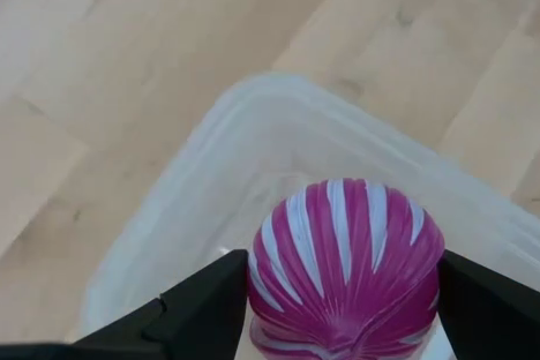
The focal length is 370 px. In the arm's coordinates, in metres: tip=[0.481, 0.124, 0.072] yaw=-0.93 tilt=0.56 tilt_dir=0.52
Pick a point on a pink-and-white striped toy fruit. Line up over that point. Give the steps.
Pink-and-white striped toy fruit: at (346, 252)
Going straight down, the gripper lands at: (344, 269)
Gap right in the picture ≈ -0.003 m
Gap up in the picture ≈ 0.003 m
Picture right, in the arm's axes = (cos(yaw), sin(yaw)) = (cos(-0.93), sin(-0.93)) = (0.598, -0.802)
Picture up, in the arm's axes = (-sin(yaw), cos(yaw)) = (0.802, 0.598)
Move = gap right · picture right + gap up · picture up = -0.003 · (0.598, -0.802) + 0.003 · (0.802, 0.598) = (0.001, 0.004) m
Goal = tip + move = (0.481, 0.124) + (0.001, 0.004) = (0.482, 0.128) m
Distance to move = √(0.001² + 0.004²) = 0.004 m
Lined up already (within 0.02 m)? 0.004 < 0.02, so yes
